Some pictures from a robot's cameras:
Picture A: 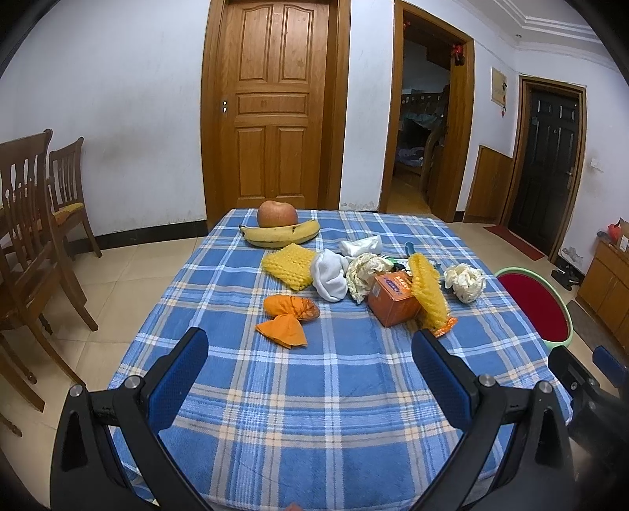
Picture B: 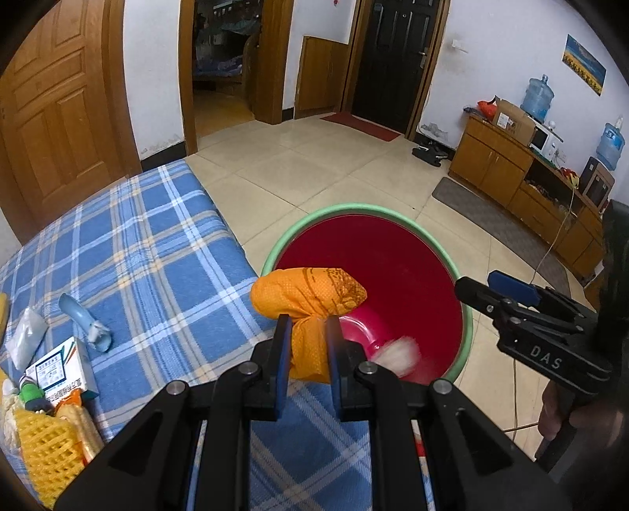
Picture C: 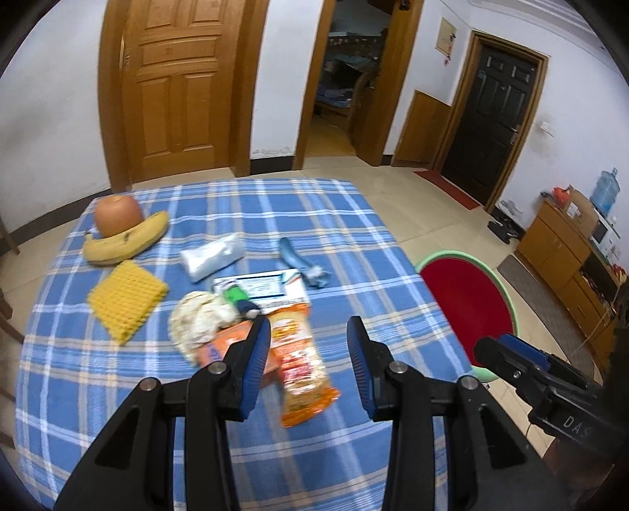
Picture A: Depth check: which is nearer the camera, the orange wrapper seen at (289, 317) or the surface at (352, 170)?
orange wrapper seen at (289, 317)

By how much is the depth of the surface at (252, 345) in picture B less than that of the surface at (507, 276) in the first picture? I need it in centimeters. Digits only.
25.8

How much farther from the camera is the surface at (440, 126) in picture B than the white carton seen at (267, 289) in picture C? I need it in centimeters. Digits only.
163.1

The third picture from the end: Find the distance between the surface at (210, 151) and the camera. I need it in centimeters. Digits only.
139.7

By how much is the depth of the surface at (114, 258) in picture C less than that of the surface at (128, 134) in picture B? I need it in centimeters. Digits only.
74.4

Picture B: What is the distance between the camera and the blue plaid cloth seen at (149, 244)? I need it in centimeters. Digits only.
20.7

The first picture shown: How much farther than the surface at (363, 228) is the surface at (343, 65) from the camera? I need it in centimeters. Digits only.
75.7

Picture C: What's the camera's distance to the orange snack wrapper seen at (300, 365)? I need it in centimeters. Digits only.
17.9

